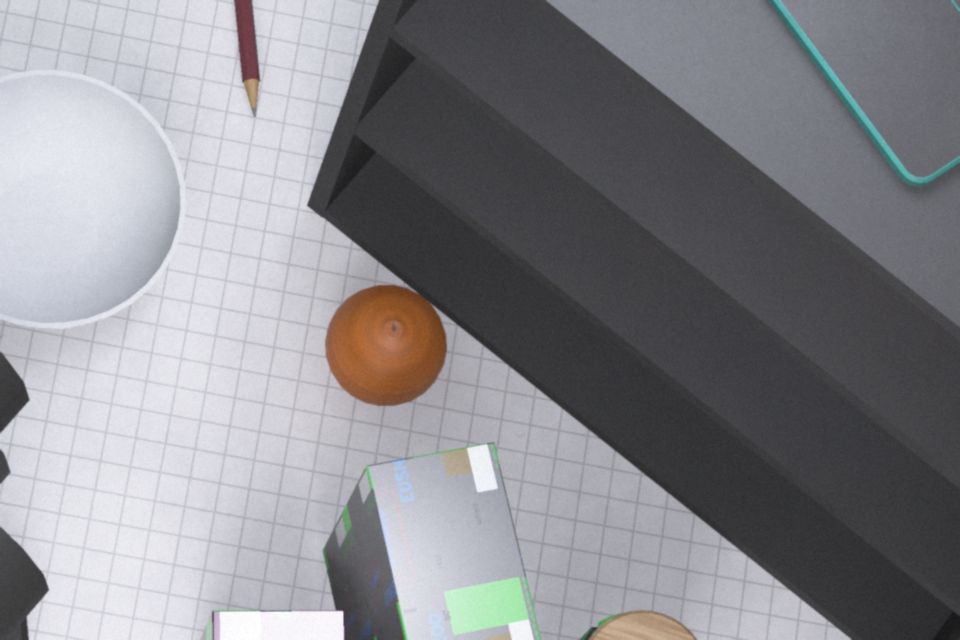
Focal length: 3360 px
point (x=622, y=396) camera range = 1.9 m.
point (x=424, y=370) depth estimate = 1.9 m.
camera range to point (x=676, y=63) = 1.5 m.
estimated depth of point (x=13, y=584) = 1.7 m.
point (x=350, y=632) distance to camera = 1.8 m.
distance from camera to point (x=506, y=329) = 1.9 m.
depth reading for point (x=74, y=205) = 1.9 m.
